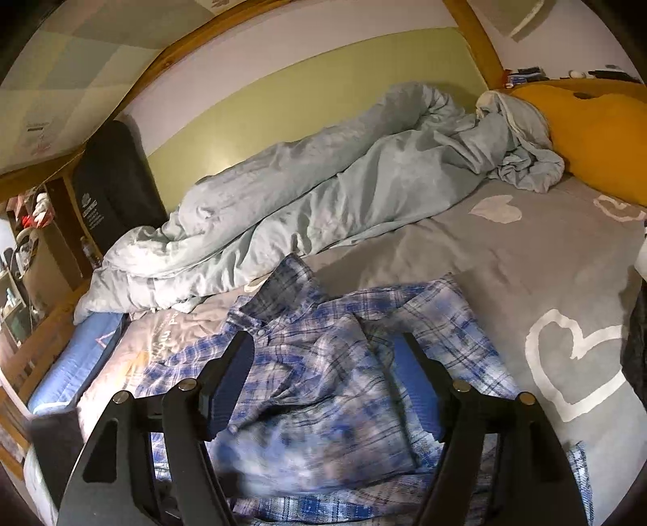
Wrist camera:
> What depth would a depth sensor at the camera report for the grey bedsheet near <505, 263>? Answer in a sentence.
The distance between the camera and the grey bedsheet near <505, 263> comes out to 26.5 cm.
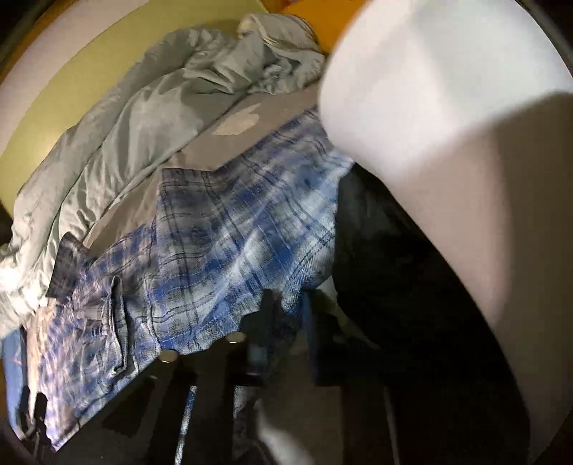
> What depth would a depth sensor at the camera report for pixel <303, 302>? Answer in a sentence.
The distance between the camera and pixel <303, 302> comes out to 10.9 cm.
